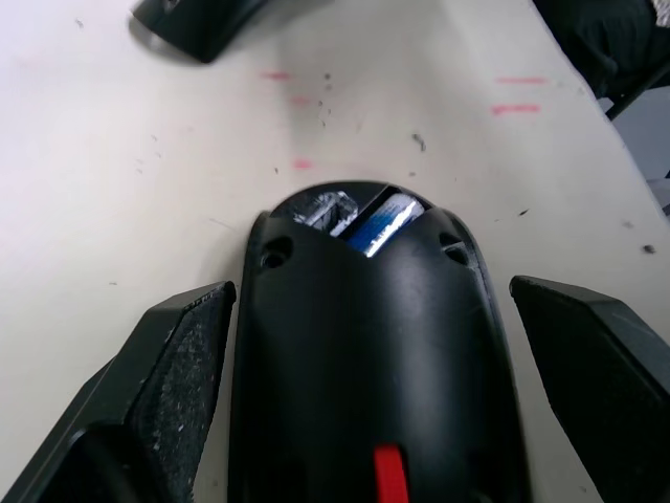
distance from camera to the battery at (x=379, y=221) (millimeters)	111
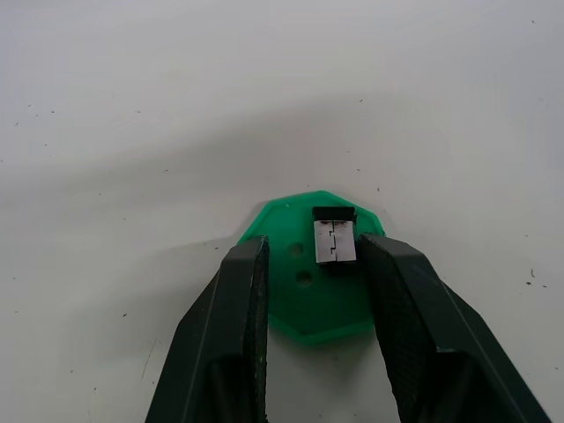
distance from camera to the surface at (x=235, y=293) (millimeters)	68
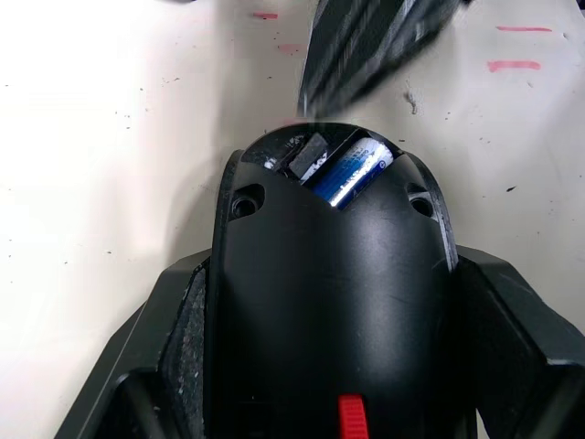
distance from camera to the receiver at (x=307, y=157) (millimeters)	90
